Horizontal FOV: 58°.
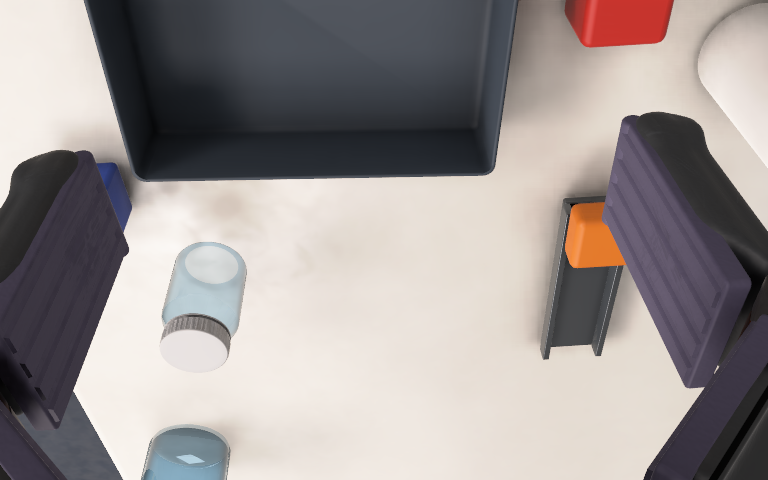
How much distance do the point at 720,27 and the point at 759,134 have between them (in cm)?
9.5

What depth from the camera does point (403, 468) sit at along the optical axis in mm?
826

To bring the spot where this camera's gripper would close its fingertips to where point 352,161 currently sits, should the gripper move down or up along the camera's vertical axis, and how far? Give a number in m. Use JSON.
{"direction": "up", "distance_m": 0.043}

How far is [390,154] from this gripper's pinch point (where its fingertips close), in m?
0.353

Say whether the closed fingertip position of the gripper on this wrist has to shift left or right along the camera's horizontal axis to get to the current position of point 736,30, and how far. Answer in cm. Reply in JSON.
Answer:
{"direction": "right", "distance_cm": 23.2}

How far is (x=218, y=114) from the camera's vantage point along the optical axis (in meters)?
0.495

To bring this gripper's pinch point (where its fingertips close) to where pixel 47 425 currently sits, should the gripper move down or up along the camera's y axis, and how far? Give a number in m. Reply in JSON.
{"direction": "down", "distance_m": 0.040}

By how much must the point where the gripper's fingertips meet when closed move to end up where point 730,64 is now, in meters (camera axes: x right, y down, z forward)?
(0.224, -0.100, 0.308)

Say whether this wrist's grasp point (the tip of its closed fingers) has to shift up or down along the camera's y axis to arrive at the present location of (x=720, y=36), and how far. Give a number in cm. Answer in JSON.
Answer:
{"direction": "up", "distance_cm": 12.3}

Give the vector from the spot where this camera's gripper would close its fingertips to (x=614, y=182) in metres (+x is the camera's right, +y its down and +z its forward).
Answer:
(0.048, 0.000, -0.002)

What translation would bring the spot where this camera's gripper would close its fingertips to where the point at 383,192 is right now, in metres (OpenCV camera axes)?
(0.004, -0.026, 0.417)

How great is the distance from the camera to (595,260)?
542 millimetres

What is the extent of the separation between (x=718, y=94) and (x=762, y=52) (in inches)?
1.60

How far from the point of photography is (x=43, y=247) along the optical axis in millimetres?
108

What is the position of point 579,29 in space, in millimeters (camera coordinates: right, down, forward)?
(118, -128, 424)

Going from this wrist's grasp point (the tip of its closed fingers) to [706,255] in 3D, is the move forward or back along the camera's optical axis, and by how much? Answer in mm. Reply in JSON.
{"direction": "back", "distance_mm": 36}

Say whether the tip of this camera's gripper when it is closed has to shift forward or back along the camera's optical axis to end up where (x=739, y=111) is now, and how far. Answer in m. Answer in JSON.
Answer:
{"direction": "forward", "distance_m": 0.297}

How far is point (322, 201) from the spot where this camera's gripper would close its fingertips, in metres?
0.423

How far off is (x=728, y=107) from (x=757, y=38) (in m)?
0.044

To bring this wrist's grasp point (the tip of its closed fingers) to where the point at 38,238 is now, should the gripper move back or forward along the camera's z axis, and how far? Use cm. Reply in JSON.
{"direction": "back", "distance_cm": 2.7}
